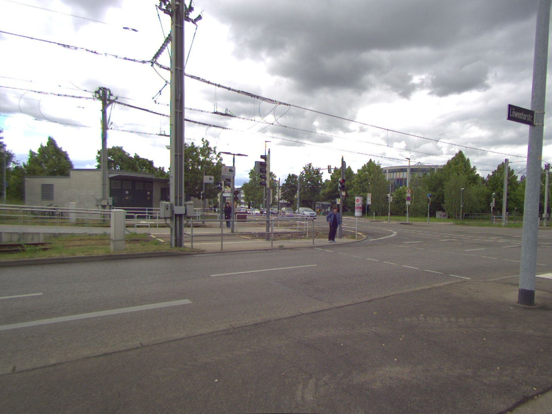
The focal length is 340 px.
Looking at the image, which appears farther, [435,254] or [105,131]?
[105,131]

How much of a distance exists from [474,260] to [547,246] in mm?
6912

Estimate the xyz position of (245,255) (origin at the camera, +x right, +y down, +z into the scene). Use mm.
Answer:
(-885, 1372, 9962)

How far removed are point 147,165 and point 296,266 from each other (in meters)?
57.0

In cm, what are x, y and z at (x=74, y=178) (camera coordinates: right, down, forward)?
(-1620, -218, 2782)

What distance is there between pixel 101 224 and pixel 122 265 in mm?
11622

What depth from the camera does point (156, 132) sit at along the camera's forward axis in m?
21.6

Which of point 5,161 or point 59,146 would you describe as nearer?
point 5,161

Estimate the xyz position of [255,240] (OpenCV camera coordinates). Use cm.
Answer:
(-84, 131, 1399)

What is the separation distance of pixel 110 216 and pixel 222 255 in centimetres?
359

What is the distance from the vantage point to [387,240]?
15434 millimetres

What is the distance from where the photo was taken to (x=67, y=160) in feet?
139

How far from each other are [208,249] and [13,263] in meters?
4.83

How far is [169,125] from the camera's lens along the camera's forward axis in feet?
36.6

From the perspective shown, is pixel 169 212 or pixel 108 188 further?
pixel 108 188

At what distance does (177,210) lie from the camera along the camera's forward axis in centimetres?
1112

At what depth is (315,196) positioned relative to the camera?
77064 mm

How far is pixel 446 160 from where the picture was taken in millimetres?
66699

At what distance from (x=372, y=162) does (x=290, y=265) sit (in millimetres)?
57643

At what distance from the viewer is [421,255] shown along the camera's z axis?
417 inches

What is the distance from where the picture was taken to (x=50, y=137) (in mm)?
42306

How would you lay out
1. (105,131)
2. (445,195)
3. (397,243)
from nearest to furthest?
(397,243), (105,131), (445,195)

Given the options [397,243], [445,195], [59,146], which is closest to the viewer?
[397,243]
